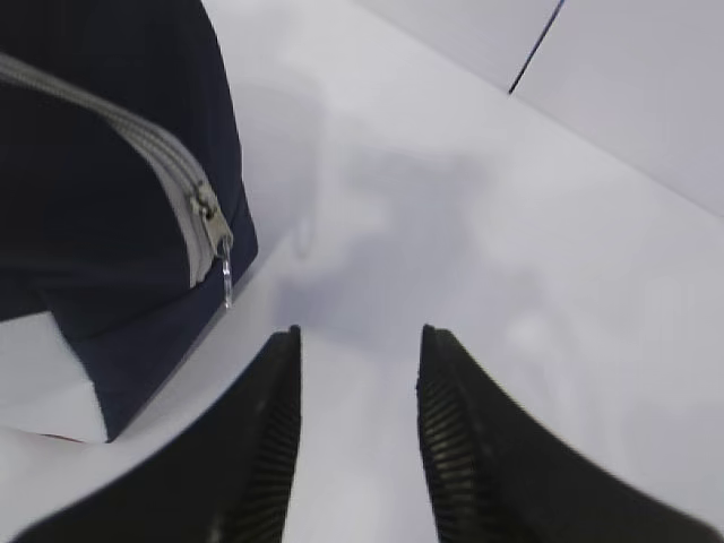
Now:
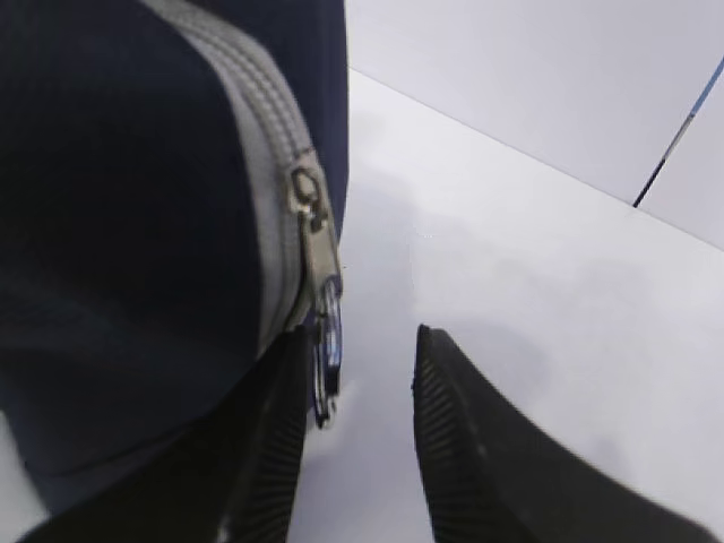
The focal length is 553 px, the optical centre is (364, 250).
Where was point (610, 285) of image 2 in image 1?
[477, 168]
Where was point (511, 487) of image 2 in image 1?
on the gripper
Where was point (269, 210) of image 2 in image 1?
[178, 220]
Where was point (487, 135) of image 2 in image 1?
[391, 22]
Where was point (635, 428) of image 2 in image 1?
[475, 279]
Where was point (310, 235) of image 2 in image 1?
[207, 222]
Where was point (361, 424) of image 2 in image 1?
[278, 291]
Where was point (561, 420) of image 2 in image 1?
[423, 277]
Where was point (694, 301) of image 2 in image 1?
[540, 177]
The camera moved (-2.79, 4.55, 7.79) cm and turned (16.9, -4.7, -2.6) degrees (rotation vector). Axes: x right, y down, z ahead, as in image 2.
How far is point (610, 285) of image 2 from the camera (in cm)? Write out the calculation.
Match in image 1: (477, 168)
Lens distortion: small
Without the rotation = (477, 168) rotated by (-16.9, 4.7, 2.6) degrees = (526, 339)
Parallax in x = 526 - 610 = -84 px
Pixels from centre = 526 - 364 = 162 px
Depth = (focal length * move right - pixels from centre * move ahead) / parallax = (553 * (-2.79) - 162 * 7.79) / (-84) = (-1542.87 - 1261.98) / (-84) = -2804.85 / (-84) = 33.4 cm
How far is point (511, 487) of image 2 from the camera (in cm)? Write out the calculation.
Match in image 1: it moves with the camera, so can't triangulate
Estimated depth ~ 6.6 cm
